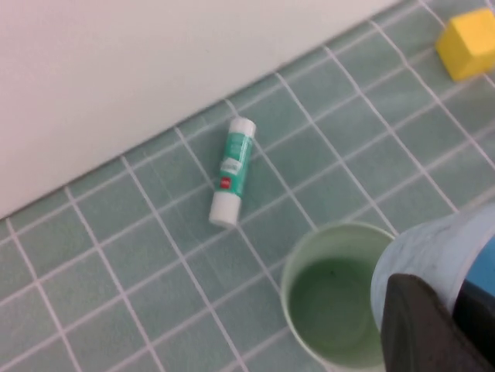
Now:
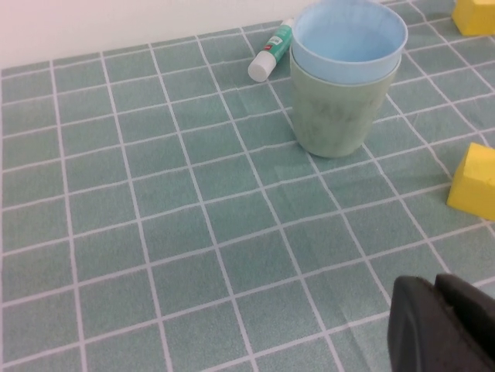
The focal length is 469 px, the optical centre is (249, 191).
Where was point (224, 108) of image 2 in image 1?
[194, 285]
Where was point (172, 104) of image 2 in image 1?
[127, 295]
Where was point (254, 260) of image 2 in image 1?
out of view
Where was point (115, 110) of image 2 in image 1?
[59, 324]
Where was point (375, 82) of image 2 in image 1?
hidden
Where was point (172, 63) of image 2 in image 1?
[107, 220]
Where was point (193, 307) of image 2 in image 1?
out of view
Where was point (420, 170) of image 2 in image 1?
hidden
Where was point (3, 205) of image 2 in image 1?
out of view
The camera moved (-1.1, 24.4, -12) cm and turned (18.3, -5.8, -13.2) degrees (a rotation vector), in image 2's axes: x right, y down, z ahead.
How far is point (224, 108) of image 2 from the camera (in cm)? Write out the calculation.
Match in image 1: (194, 285)
Lens distortion: small
With the camera's turn undone = (194, 285) rotated by (-18.3, 5.8, 13.2) degrees = (197, 442)
Shift in y = 442 - 108 = 334 px
Pixels from centre = 442 - 191 = 251 px
Depth = (focal length * move down - pixels from centre * move ahead) / shift = (469 * 24.4 - 251 * (-12)) / 334 = (11443.6 - (-3012)) / 334 = 14455.6 / 334 = 43.3 cm
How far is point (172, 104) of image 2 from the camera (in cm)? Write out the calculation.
Match in image 1: (127, 295)
Lens distortion: small
With the camera's turn undone = (127, 295) rotated by (-18.3, 5.8, 13.2) degrees = (124, 434)
Shift in y = 434 - 104 = 330 px
Pixels from centre = 434 - 191 = 243 px
Depth = (focal length * move down - pixels from centre * move ahead) / shift = (469 * 24.4 - 243 * (-12)) / 330 = (11443.6 - (-2916)) / 330 = 14359.6 / 330 = 43.5 cm
